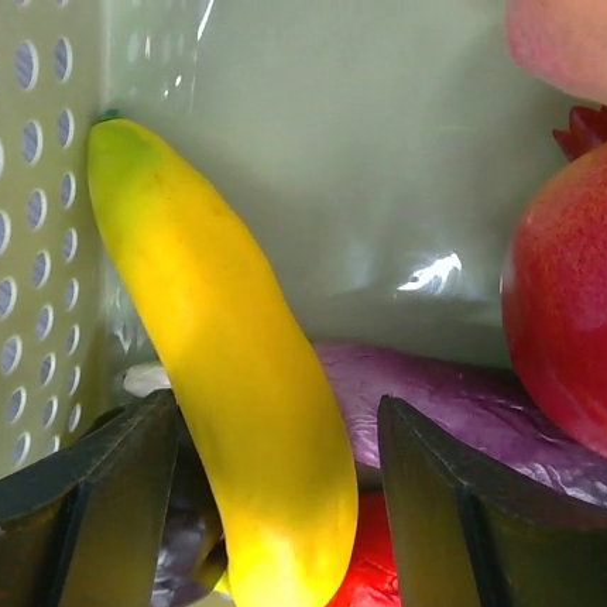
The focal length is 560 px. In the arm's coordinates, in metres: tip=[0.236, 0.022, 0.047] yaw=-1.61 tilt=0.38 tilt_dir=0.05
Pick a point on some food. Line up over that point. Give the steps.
Food: pixel (253, 394)
Spot straight below the gripper: (275, 404)
Error right in the image ~ -0.005 m
Error up in the image ~ 0.013 m
Image right, in the arm's axes = (cos(yaw), sin(yaw)) = (cos(-1.61), sin(-1.61)) = (-0.039, -0.999)
Image up, in the arm's axes = (-sin(yaw), cos(yaw)) = (0.999, -0.039)
Move = error right * image right + error up * image up = -0.005 * (-0.039, -0.999) + 0.013 * (0.999, -0.039) = (0.013, 0.004) m
New position = tip + move = (0.236, 0.022) + (0.013, 0.004) = (0.249, 0.026) m
Distance to move = sqrt(0.013**2 + 0.004**2) = 0.014 m
Lined up before moving (within 0.02 m)? 0.014 < 0.02, so yes
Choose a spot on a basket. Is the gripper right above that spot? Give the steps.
Basket: pixel (373, 134)
Spot straight below the gripper: (275, 404)
Error right in the image ~ 0.024 m
Error up in the image ~ 0.065 m
Image right, in the arm's axes = (cos(yaw), sin(yaw)) = (cos(-1.61), sin(-1.61)) = (-0.039, -0.999)
Image up, in the arm's axes = (-sin(yaw), cos(yaw)) = (0.999, -0.039)
Move = error right * image right + error up * image up = 0.024 * (-0.039, -0.999) + 0.065 * (0.999, -0.039) = (0.064, -0.027) m
New position = tip + move = (0.236, 0.022) + (0.064, -0.027) = (0.300, -0.005) m
Distance to move = sqrt(0.064**2 + (-0.027)**2) = 0.069 m
Lined up (within 0.02 m)? 0.069 >= 0.02, so no
